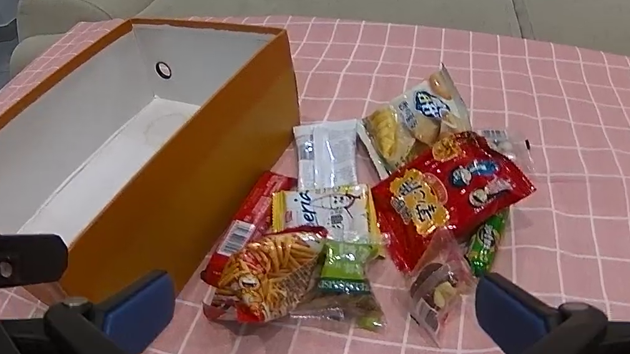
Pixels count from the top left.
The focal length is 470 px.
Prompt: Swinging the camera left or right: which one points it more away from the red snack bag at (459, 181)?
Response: Left

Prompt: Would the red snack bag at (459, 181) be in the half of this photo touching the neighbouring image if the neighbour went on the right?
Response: Yes

